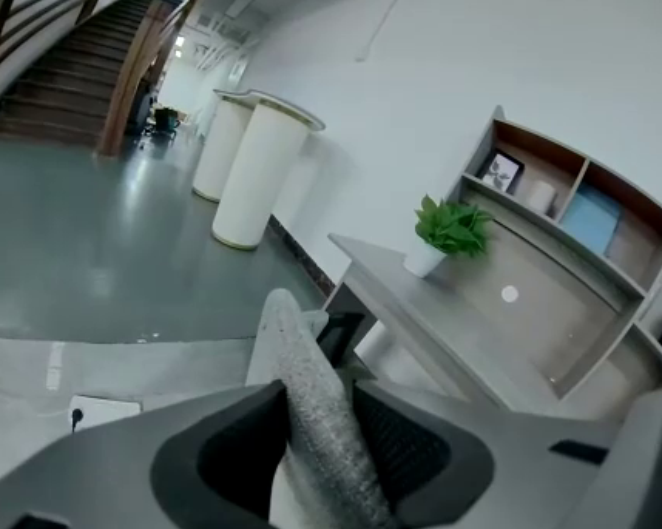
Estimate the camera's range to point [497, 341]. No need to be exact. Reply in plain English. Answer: Roughly 53 centimetres from the viewpoint.
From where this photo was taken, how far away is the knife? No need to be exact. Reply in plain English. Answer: The camera can't see the knife from here.
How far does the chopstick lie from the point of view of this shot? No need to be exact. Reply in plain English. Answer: This image doesn't seem to have a chopstick in it.
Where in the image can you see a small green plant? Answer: [449, 227]
